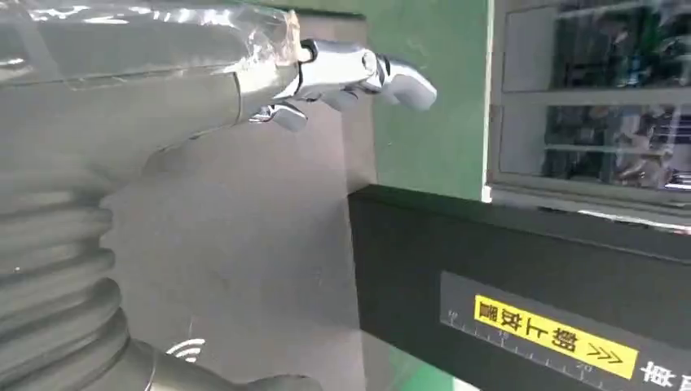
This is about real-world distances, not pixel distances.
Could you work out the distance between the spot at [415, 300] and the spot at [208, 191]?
188 mm
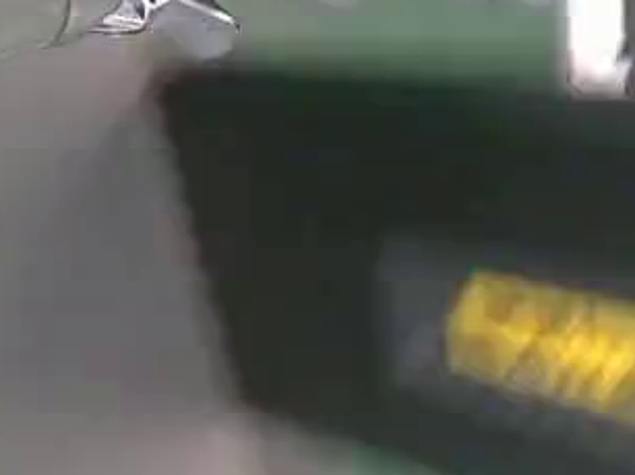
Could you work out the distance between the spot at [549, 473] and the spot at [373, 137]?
119 mm
